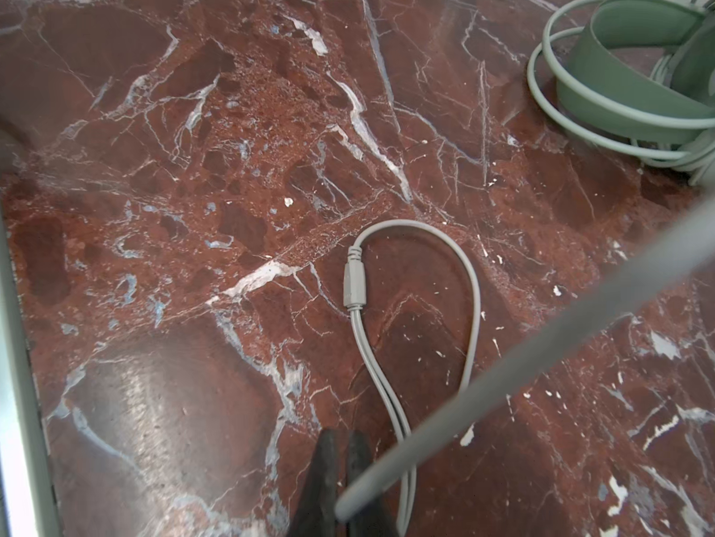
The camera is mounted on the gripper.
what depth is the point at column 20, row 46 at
19.7 cm

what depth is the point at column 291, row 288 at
17.6 cm

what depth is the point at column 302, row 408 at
15.3 cm

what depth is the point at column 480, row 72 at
29.1 cm

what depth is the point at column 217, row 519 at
12.9 cm

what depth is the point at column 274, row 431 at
14.7 cm

